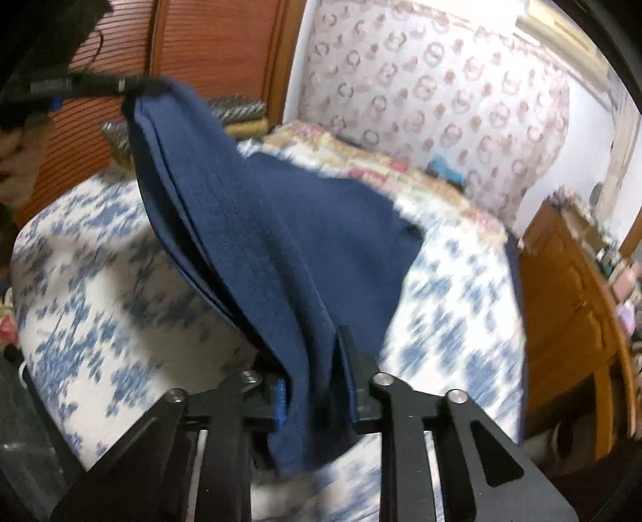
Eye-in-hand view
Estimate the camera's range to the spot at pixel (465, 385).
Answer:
Roughly 15.3 cm from the viewpoint.
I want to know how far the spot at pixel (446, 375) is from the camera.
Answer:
It's roughly 15.9 cm from the lens.
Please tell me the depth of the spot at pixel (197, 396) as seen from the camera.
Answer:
About 6.7 cm from the camera.
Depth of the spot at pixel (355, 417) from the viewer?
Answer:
Roughly 6.2 cm from the viewpoint.
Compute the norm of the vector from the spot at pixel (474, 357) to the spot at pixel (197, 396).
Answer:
roughly 21.1 cm
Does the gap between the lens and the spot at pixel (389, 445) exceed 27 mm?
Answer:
Yes.
